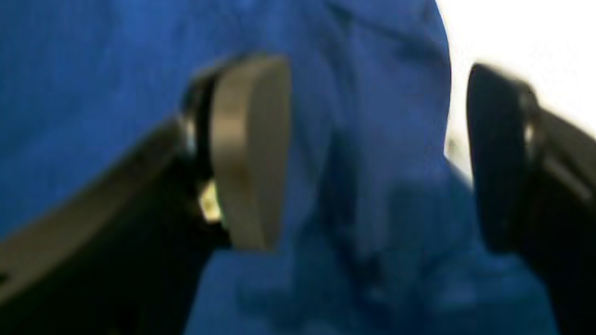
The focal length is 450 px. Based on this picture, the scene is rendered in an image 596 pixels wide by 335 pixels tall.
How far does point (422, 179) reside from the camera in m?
0.220

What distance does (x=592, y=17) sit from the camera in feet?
0.632

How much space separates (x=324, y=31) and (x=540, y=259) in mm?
175

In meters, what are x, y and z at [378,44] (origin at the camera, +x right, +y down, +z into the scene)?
(0.041, -0.063, 0.221)

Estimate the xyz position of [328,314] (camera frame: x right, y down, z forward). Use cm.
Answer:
(1.7, 7.7, 24.4)

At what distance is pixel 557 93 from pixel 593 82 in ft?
0.060

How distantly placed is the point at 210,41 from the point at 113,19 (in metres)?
0.059

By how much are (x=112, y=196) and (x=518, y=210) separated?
0.072m

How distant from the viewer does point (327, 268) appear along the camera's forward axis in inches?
9.55

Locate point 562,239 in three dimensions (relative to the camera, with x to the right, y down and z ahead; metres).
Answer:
(0.046, 0.013, 0.073)

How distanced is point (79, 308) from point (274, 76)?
0.060 metres

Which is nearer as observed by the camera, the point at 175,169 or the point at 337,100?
the point at 175,169

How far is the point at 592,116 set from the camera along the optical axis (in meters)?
0.196

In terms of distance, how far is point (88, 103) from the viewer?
275mm

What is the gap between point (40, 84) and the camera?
28.3 cm

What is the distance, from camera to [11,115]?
291mm

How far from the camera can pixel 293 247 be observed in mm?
248

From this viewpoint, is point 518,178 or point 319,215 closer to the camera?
point 518,178

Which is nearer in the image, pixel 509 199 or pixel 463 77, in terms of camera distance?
pixel 509 199

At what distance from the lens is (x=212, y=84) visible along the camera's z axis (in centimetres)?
9.3

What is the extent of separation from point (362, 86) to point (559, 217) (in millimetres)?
161
